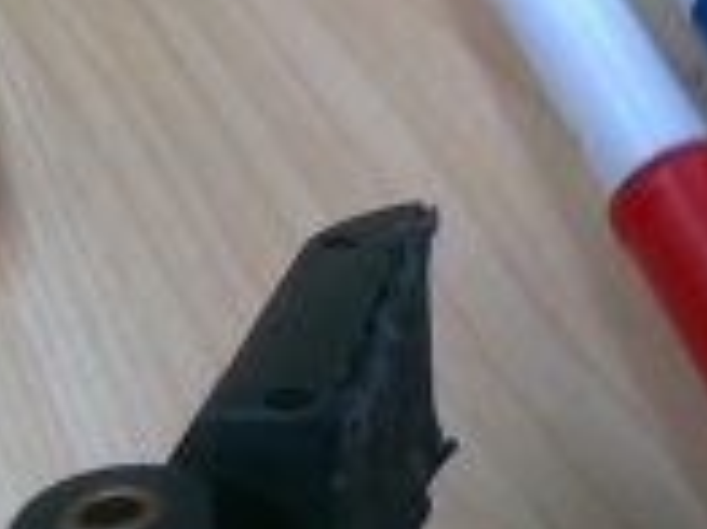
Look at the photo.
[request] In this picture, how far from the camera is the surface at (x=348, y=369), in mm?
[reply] Roughly 77 mm.
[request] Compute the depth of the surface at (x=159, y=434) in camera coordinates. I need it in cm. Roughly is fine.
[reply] Depth: 14 cm.
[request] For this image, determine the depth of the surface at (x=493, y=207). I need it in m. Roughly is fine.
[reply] Around 0.14 m.
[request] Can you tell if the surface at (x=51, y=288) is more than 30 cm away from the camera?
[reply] no
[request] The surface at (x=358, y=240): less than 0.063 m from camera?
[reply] no
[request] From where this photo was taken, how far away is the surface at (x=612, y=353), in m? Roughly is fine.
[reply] Its depth is about 0.13 m.
